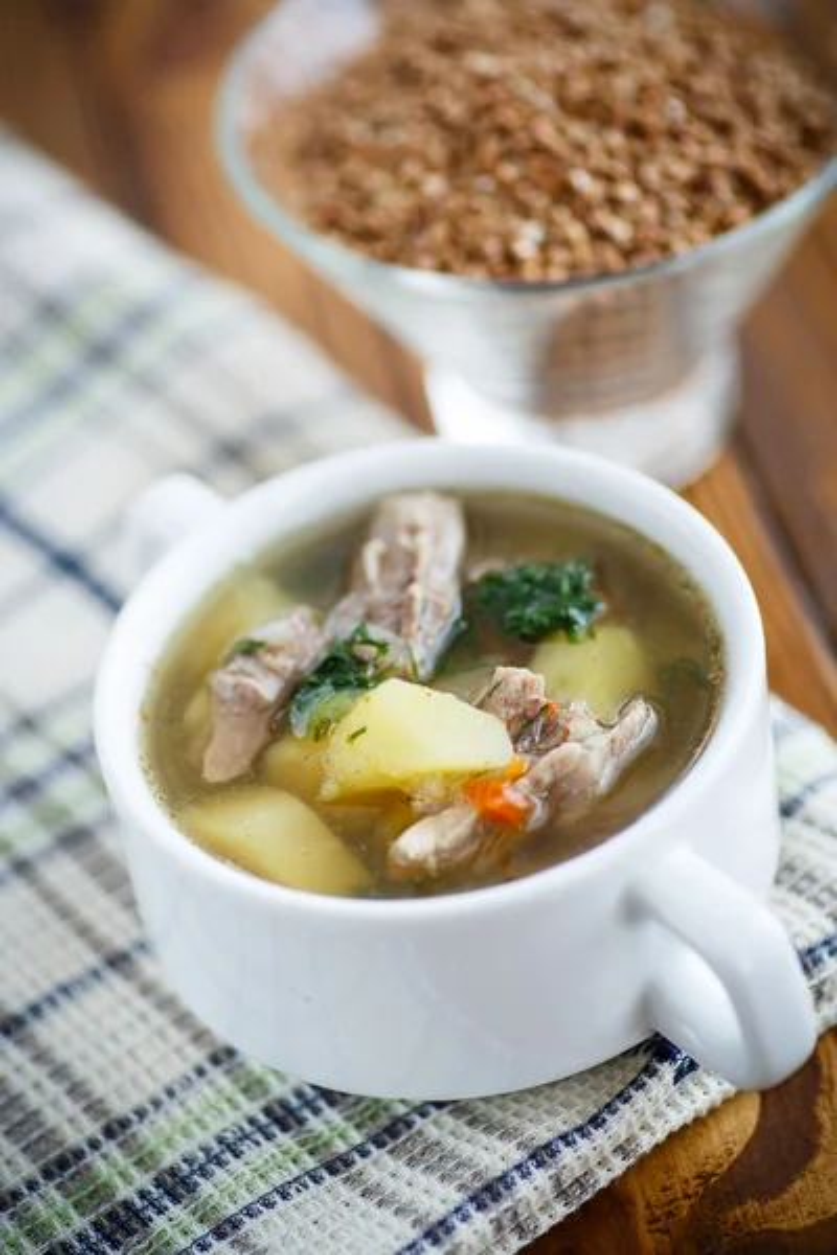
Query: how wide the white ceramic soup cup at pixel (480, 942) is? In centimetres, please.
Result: 11.6 centimetres
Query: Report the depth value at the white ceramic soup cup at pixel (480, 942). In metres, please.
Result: Around 0.419 metres.
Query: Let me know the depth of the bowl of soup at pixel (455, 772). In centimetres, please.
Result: 44.0 centimetres from the camera.
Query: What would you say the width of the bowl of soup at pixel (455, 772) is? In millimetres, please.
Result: Approximately 122 millimetres.
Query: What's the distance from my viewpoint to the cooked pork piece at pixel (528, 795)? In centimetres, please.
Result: Looks like 43.9 centimetres.
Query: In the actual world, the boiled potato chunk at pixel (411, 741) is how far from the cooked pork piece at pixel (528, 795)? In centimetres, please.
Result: 2.3 centimetres
